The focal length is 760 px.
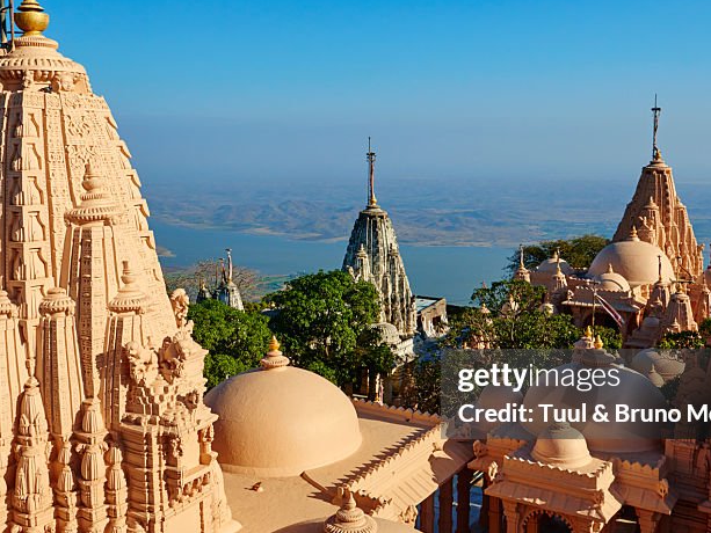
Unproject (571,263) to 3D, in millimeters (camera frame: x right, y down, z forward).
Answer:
(19579, -251, 70171)

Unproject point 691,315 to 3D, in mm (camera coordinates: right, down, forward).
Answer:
(17697, 2605, 40927)

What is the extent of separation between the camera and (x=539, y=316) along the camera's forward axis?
114 ft

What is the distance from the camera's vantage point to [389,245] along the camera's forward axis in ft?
177

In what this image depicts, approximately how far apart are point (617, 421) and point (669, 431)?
4.69ft

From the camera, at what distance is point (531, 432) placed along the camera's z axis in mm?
23594

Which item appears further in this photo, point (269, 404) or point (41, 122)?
point (269, 404)

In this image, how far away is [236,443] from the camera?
867 inches

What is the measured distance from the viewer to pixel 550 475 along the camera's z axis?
2127 centimetres

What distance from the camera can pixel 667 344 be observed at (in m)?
32.6

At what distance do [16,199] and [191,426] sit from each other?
585 cm

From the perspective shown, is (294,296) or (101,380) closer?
(101,380)

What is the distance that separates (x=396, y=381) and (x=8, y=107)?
26.2 metres

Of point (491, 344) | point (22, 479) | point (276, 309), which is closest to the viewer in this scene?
point (22, 479)

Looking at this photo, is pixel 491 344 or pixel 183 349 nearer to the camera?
pixel 183 349

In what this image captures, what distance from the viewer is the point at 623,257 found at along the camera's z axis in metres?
49.9

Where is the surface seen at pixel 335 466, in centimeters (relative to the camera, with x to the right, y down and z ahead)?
(-60, 597, 2273)

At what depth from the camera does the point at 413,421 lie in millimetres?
26930

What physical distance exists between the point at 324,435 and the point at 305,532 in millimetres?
8570

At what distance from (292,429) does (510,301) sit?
20102 millimetres

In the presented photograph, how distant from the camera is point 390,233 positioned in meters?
54.5

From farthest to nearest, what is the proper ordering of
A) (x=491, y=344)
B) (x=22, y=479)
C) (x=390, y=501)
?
(x=491, y=344), (x=390, y=501), (x=22, y=479)

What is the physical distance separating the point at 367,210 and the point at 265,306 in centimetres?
1025
